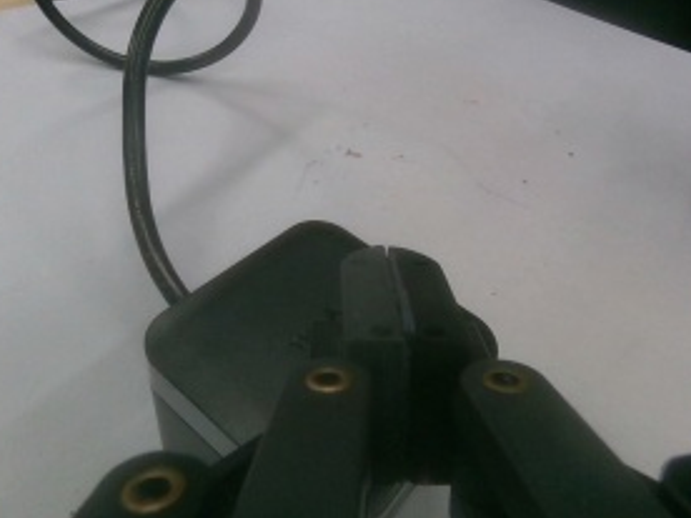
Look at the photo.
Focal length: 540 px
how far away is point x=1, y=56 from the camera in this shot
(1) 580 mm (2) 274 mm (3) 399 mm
2
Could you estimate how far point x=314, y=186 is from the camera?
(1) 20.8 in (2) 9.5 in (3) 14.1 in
2
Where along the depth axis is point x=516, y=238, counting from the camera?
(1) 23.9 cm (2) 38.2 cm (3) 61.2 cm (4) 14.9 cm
1
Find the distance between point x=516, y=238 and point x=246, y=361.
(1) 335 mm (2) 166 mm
2
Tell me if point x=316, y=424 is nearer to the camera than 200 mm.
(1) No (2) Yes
2
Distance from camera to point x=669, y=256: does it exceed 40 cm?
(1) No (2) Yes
1
